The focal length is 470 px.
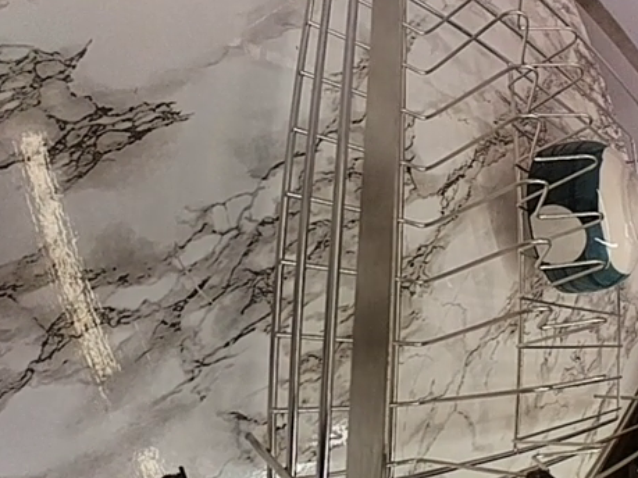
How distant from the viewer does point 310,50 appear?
0.242 meters

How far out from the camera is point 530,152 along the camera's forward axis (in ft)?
1.187

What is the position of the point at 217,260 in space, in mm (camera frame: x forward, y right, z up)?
(202, -44, -9)

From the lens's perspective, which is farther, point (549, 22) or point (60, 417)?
point (549, 22)

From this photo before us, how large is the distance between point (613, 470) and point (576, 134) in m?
0.355

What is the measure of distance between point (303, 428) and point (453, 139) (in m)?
0.208

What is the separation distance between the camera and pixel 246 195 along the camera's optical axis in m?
0.214

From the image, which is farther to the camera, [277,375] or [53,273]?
[277,375]

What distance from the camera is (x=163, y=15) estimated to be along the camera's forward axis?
0.660ft

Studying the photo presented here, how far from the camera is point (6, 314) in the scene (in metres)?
0.150

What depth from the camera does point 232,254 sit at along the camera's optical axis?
20.6cm

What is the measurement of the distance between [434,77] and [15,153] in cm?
25.8

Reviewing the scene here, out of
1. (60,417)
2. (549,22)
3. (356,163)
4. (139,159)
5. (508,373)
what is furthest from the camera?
(549,22)

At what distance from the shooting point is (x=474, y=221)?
0.994ft

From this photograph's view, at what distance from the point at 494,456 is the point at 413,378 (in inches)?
4.06

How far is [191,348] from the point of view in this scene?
0.621ft

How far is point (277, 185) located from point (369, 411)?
143 mm

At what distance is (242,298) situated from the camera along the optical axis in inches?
8.09

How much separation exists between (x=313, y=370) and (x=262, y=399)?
3.0 cm

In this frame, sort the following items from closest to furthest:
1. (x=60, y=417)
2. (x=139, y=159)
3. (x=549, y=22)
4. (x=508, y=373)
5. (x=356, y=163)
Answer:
(x=60, y=417)
(x=139, y=159)
(x=356, y=163)
(x=508, y=373)
(x=549, y=22)

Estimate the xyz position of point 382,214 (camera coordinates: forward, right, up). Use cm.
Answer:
(10.9, 1.5, 0.6)

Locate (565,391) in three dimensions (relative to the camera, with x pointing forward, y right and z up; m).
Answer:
(0.347, 0.209, -0.129)

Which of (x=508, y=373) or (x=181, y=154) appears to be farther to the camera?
(x=508, y=373)
